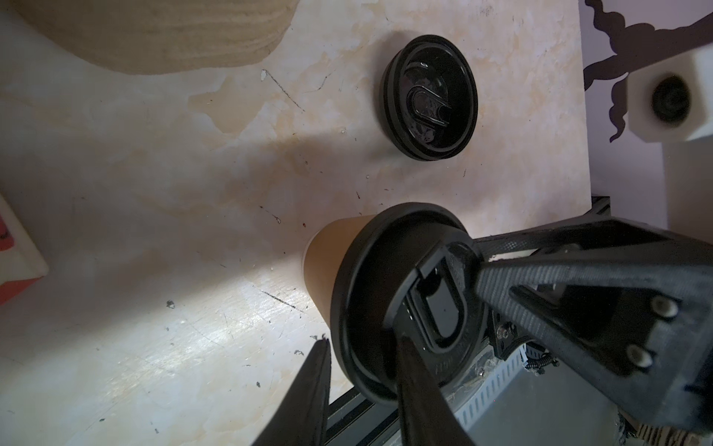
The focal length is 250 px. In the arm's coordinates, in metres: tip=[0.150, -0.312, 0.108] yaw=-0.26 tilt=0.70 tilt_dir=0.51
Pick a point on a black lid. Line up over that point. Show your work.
Black lid: pixel (371, 277)
Spot straight below the gripper: (357, 353)
Error right in the picture ≈ 0.006 m
Error up in the picture ≈ 0.027 m
Picture right, in the arm's axes = (cos(yaw), sin(yaw)) = (cos(-0.26), sin(-0.26)) = (0.966, -0.257)
Picture up, in the arm's axes = (-sin(yaw), cos(yaw)) = (0.257, 0.966)
Move = error right × picture right + error up × picture up = 0.006 × (0.966, -0.257) + 0.027 × (0.257, 0.966) = (0.013, 0.025) m
Goal = tip + move = (0.150, -0.312) + (0.013, 0.025) = (0.163, -0.287) m
Length of the move = √(0.013² + 0.025²) = 0.028 m
Lined up before moving (within 0.02 m)? 0.028 ≥ 0.02, so no
